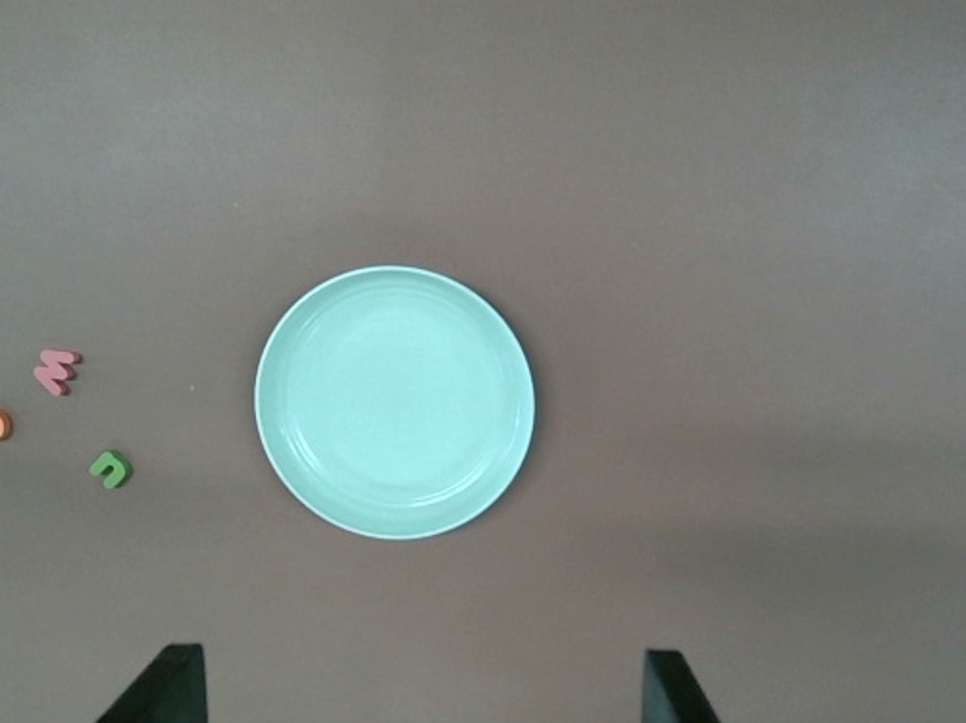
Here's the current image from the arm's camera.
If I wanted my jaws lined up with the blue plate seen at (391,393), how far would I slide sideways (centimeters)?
5.0 centimeters to the left
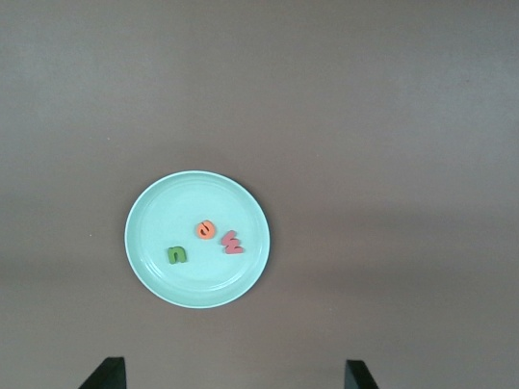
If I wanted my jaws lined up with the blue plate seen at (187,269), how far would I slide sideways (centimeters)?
9.6 centimeters to the left
